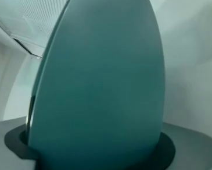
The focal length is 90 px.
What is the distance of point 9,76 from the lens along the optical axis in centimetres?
139.0

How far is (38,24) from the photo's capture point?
20.94 inches

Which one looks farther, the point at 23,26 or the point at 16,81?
the point at 16,81

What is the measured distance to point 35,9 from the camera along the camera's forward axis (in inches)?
14.09

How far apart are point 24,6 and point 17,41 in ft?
3.904

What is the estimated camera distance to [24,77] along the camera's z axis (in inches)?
59.95

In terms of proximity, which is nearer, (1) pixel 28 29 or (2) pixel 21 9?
(2) pixel 21 9

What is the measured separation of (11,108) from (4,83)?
72.0cm

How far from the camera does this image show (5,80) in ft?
4.430

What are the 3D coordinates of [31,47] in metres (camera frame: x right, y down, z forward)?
(-1.528, -0.748, 1.280)

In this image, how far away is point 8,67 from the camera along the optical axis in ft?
4.472

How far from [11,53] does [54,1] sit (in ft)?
7.940

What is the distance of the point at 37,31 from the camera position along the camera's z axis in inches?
24.99

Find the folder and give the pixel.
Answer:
(101, 86)

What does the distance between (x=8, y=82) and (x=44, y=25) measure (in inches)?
84.48

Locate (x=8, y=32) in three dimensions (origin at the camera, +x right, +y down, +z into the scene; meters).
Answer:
(-1.457, -0.774, 0.669)
